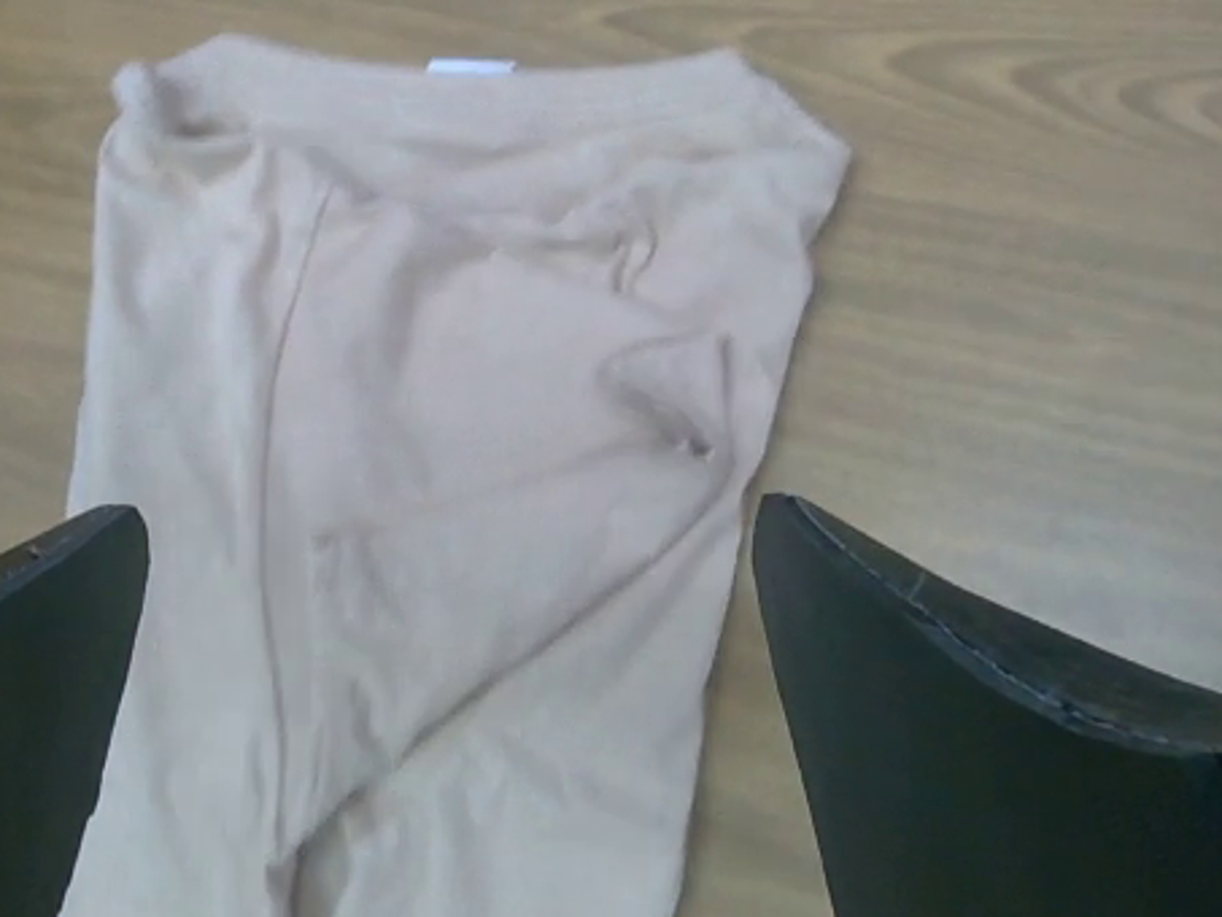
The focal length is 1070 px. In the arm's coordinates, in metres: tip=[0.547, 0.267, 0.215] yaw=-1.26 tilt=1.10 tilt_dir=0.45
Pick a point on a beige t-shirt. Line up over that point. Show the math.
Beige t-shirt: pixel (454, 411)
Going straight down, the gripper lands at: (638, 571)
Offset right in the picture ≈ -0.057 m
Offset up in the picture ≈ 0.053 m
Picture right, in the arm's axes = (cos(yaw), sin(yaw)) = (cos(-1.26), sin(-1.26)) = (0.306, -0.952)
Picture up, in the arm's axes = (-sin(yaw), cos(yaw)) = (0.952, 0.306)
Move = offset right × picture right + offset up × picture up = -0.057 × (0.306, -0.952) + 0.053 × (0.952, 0.306) = (0.033, 0.070) m
New position = tip + move = (0.547, 0.267) + (0.033, 0.070) = (0.580, 0.337) m
Length of the move = √(0.033² + 0.070²) = 0.077 m
Lined up before the move (within 0.02 m)? 0.077 ≥ 0.02, so no
